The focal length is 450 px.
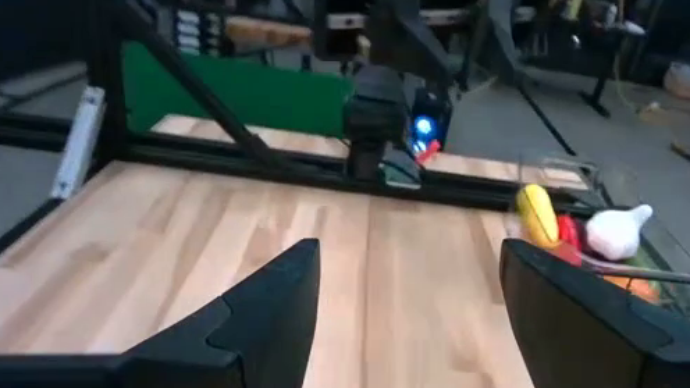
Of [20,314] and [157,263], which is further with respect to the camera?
[157,263]

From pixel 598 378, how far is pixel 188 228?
1.760 ft

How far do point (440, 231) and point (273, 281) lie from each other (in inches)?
21.51

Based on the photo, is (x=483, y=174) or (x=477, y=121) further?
(x=477, y=121)

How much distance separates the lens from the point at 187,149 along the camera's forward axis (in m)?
0.699

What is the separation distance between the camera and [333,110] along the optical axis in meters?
1.615

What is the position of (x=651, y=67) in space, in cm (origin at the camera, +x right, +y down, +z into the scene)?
(326.7, -134.8, 452.4)

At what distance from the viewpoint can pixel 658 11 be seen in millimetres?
4273

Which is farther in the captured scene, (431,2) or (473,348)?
(473,348)

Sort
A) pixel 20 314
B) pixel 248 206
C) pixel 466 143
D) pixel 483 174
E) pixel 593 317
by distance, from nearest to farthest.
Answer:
pixel 593 317 < pixel 20 314 < pixel 248 206 < pixel 483 174 < pixel 466 143

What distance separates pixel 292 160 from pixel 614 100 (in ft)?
15.656

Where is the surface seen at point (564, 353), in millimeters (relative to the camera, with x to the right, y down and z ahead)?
(40, 29, 80)

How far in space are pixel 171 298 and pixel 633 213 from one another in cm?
50.5

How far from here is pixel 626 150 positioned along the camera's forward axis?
3.281 metres

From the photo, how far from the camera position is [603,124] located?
12.373ft

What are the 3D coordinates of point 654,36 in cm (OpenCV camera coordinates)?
(320.8, -163.0, 439.1)

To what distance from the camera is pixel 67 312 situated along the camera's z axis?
42.8cm

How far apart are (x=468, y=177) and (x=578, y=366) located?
662 mm

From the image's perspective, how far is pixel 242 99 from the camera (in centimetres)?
160.7

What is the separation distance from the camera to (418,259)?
55.2cm

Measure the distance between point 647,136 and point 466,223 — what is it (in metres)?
3.870

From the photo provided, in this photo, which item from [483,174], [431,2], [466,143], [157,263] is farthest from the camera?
[466,143]

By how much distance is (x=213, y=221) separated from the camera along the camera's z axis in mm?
573
